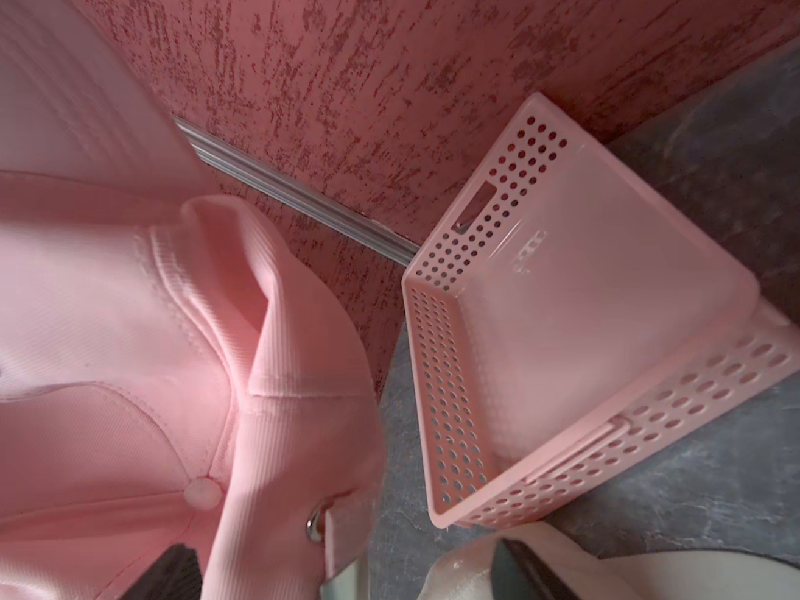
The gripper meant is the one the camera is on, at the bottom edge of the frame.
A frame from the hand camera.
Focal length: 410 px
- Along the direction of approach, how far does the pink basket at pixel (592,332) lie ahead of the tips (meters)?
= 0.254
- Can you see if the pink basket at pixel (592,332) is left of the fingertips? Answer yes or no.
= no
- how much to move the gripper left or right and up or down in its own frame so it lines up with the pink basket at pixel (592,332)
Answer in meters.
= 0.214 to the right, 0.068 down
